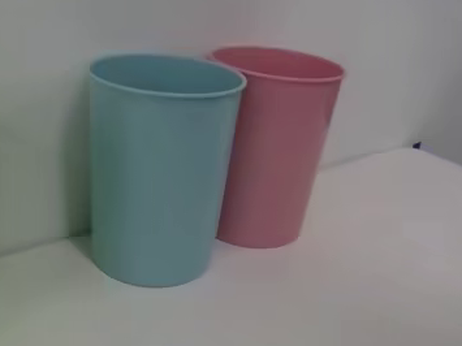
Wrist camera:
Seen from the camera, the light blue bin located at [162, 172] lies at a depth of 0.512 m.
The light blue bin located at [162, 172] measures 0.148 m across.
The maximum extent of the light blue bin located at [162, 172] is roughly 0.269 m.
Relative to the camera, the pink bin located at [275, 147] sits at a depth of 0.601 m.
